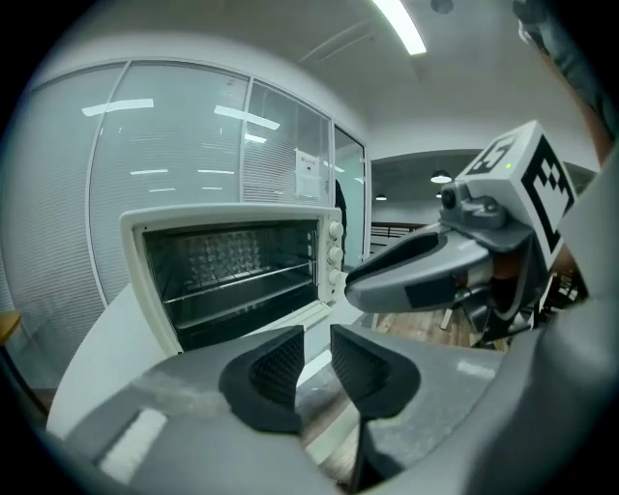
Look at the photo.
### Can you tell if the spot at pixel (x=415, y=162) is more than 200 cm away from the camera?
yes

### Is distance camera to the spot at pixel (x=218, y=213) smaller than 30 cm?
yes

### How far is it from the spot at pixel (x=415, y=162) over to the spot at pixel (x=295, y=185) in centimetres? Roughly is fine. Use a full sentence.
The direct distance between the spot at pixel (x=415, y=162) and the spot at pixel (x=295, y=185) works out to 303 cm.

### Check if the spot at pixel (x=408, y=179) is closer to camera than the spot at pixel (x=301, y=212).
no

